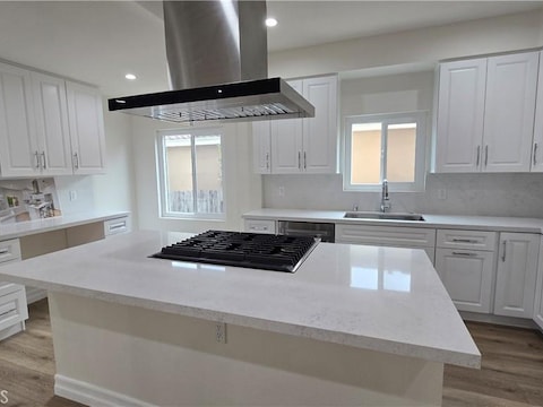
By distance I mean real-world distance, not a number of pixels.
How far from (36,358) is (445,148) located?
3.90 m

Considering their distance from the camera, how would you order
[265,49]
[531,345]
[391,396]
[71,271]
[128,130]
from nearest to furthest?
[391,396]
[71,271]
[265,49]
[531,345]
[128,130]

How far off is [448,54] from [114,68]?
10.9ft

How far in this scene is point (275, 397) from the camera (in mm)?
1390

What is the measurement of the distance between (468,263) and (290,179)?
6.65ft

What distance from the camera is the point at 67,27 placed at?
236 cm

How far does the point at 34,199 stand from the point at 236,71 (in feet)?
10.2

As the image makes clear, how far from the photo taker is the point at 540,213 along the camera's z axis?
9.71ft

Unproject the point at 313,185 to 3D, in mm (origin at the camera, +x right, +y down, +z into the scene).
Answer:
(509, -211, 3693)

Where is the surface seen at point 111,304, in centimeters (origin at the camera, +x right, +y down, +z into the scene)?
(-88, 56, 169)

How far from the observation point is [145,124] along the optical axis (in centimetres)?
478

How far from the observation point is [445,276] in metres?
2.75

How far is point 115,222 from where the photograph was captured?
3696mm

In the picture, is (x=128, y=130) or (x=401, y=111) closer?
(x=401, y=111)

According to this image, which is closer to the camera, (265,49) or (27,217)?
(265,49)

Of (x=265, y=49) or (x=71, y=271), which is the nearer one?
(x=71, y=271)

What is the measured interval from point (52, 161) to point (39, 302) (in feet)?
5.23

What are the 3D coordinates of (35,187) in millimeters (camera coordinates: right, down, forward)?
(-2627, -183, 3408)

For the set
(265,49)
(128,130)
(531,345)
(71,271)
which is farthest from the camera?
(128,130)

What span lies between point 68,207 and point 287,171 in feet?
9.04

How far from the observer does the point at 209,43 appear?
1.62 m

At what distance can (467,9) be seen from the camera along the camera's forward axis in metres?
2.51

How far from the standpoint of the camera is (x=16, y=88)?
116 inches
